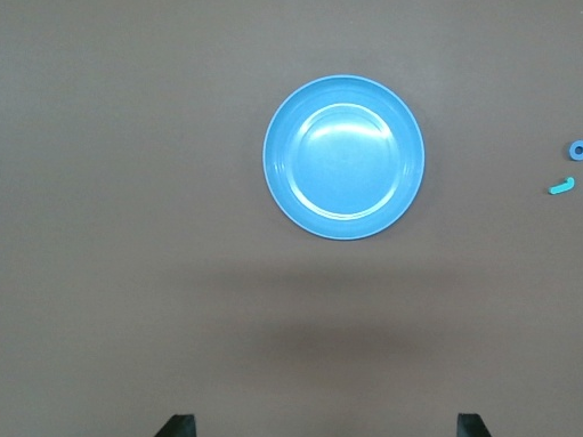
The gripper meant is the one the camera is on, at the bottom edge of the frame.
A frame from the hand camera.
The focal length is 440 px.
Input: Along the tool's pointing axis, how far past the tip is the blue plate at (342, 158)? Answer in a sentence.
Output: The fingertips would draw level with the blue plate at (342, 158) after a forward move of 41 centimetres.
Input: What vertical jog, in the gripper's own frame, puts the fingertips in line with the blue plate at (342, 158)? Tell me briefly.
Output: It's 15 centimetres up in the gripper's frame.
